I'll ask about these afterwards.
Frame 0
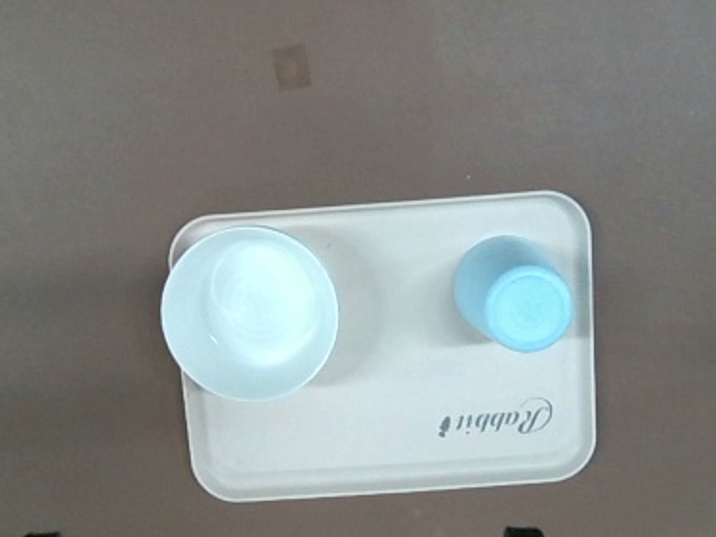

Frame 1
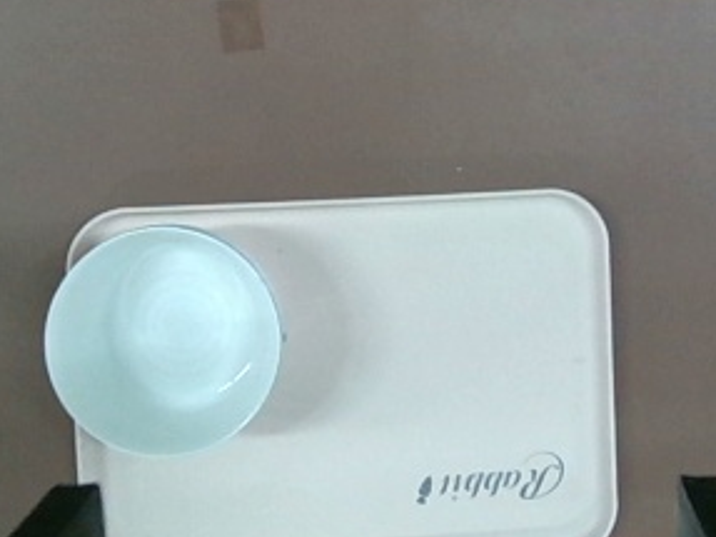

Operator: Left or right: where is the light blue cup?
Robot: left
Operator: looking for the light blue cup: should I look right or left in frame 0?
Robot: right
